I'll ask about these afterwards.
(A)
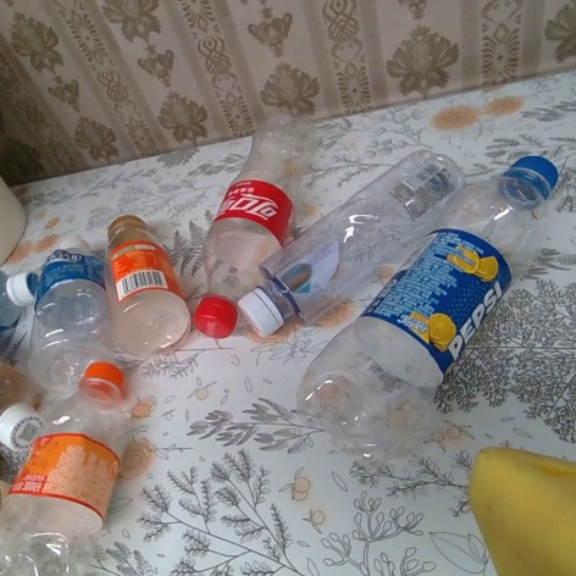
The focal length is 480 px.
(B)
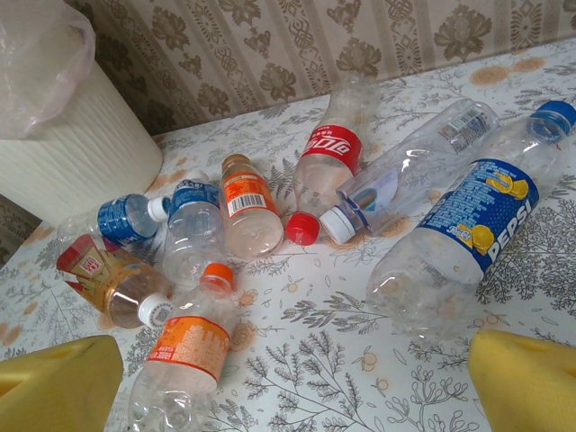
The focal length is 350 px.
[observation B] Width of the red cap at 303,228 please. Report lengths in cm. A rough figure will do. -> 3
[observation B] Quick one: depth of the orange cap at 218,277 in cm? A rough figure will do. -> 34
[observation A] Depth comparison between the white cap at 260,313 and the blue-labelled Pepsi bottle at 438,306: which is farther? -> white cap
